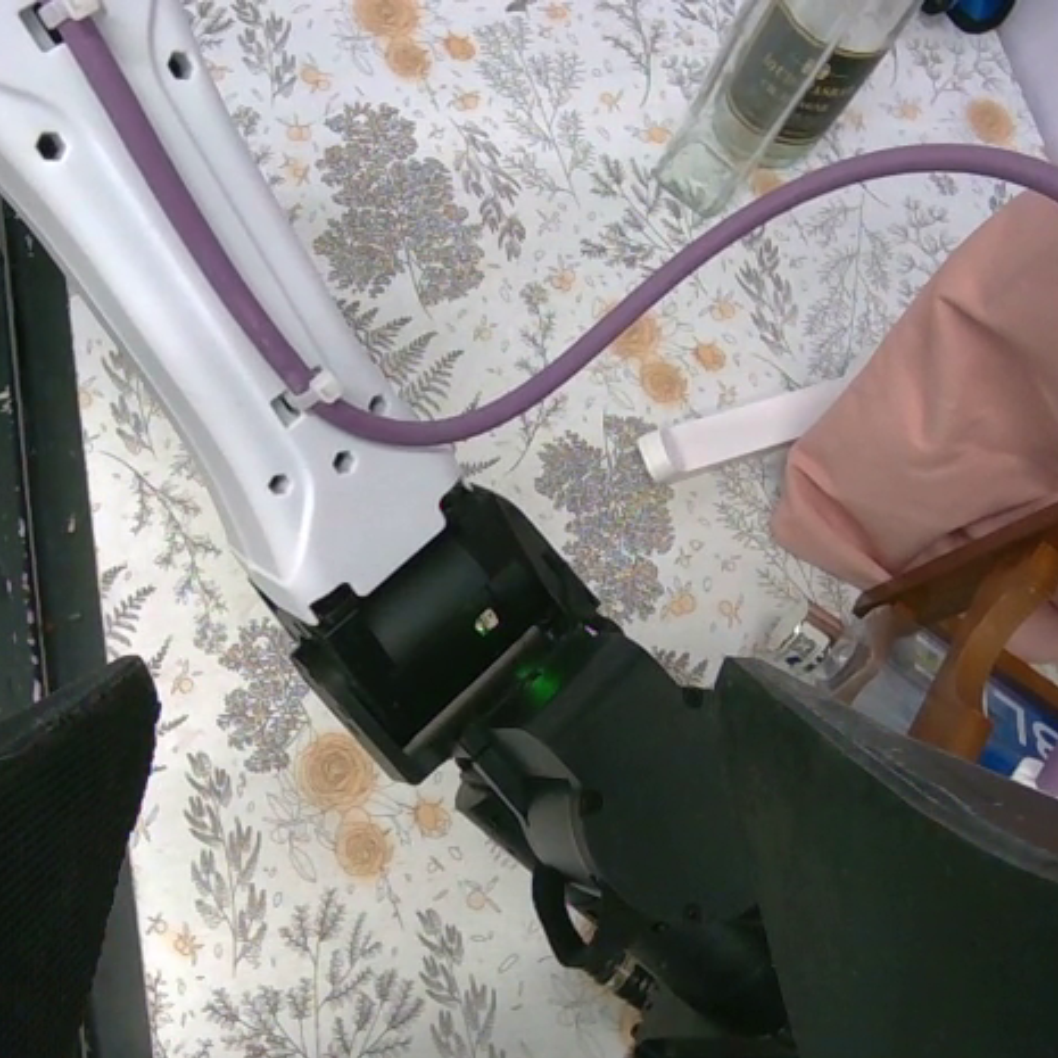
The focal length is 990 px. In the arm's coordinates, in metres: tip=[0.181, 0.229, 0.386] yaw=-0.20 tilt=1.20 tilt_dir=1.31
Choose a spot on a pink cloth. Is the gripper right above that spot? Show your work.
Pink cloth: pixel (999, 408)
Where the gripper would land: (334, 822)
Error right in the image ~ 0.293 m
Error up in the image ~ 0.176 m
Image right, in the arm's axes = (cos(yaw), sin(yaw)) = (cos(-0.20), sin(-0.20)) = (0.980, -0.199)
Image up, in the arm's axes = (-sin(yaw), cos(yaw)) = (0.199, 0.980)
Move = error right * image right + error up * image up = 0.293 * (0.980, -0.199) + 0.176 * (0.199, 0.980) = (0.322, 0.114) m
Goal = tip + move = (0.181, 0.229) + (0.322, 0.114) = (0.503, 0.343) m
Length of the move = sqrt(0.322**2 + 0.114**2) = 0.342 m
Lined up (within 0.02 m)? 0.342 >= 0.02, so no
